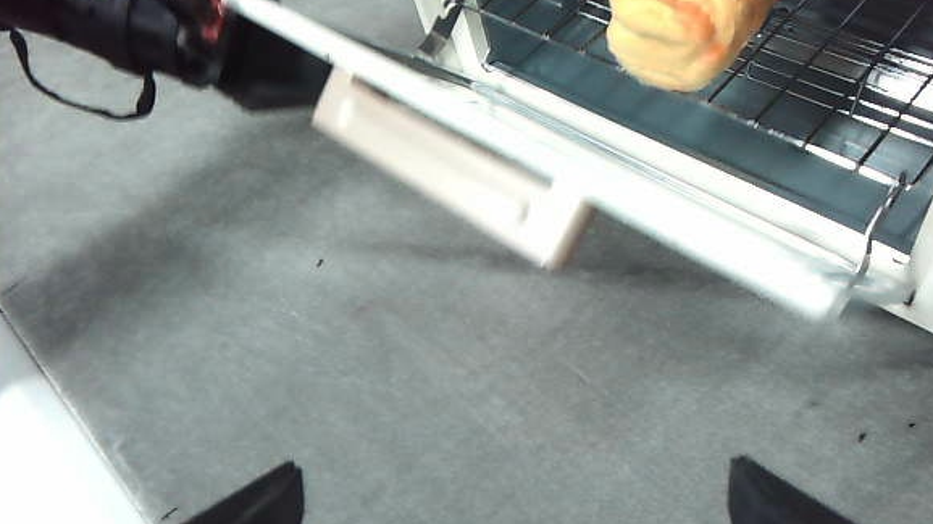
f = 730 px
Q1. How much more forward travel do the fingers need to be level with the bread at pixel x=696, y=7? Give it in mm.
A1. 233 mm

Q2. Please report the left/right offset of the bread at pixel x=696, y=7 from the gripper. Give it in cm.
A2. Right: 7.7 cm

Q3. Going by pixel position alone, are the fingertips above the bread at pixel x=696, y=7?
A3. No

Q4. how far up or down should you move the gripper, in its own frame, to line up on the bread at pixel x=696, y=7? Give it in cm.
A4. Up: 8.0 cm

